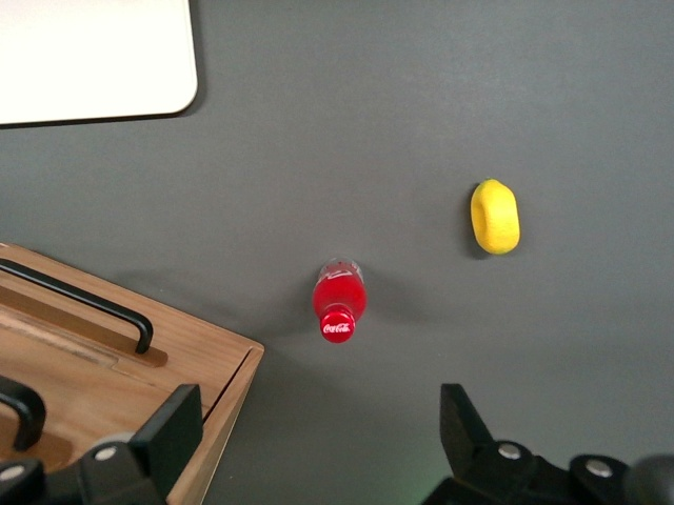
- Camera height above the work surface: 0.49 meters.
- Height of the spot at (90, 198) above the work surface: 0.00 meters.
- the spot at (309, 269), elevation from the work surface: 0.00 meters.
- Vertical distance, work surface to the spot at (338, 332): 0.19 meters.
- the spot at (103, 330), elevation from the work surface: 0.12 meters.
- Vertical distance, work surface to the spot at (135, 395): 0.19 meters.
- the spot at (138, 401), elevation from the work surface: 0.20 meters.
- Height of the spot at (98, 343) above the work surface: 0.14 meters.
